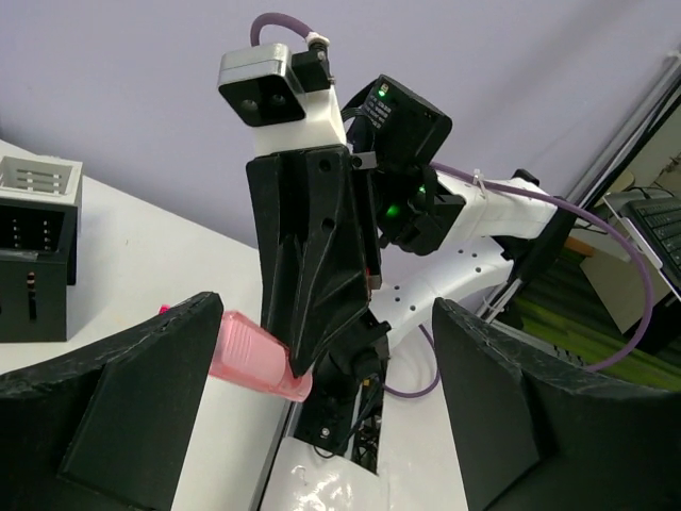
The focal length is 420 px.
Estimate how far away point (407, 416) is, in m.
0.616
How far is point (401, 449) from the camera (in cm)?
56.9
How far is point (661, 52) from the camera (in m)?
0.557
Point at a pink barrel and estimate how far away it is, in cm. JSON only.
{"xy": [250, 357], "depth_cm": 17.3}
